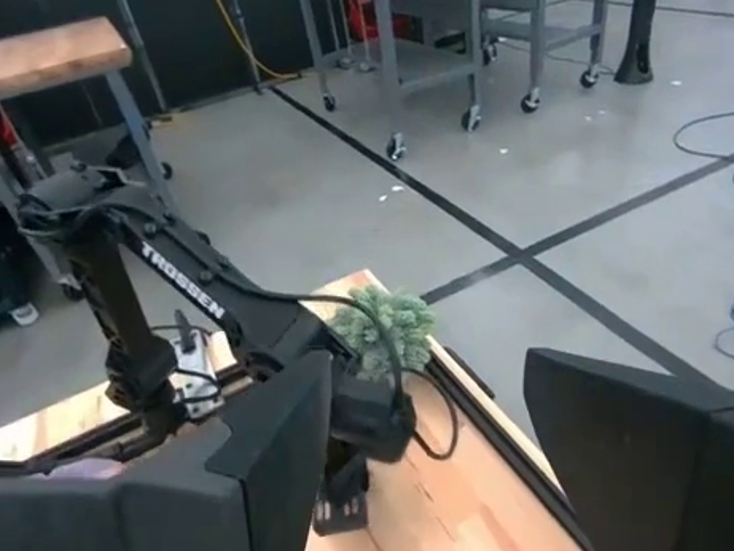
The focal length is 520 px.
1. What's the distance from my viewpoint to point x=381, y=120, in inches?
About 150.3in
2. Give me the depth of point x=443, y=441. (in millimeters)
About 661mm
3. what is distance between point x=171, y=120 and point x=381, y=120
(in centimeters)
About 199.4cm
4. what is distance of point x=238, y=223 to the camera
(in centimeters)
About 290.7cm
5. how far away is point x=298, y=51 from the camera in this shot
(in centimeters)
About 493.4cm
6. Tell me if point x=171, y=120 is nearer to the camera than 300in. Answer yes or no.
Yes
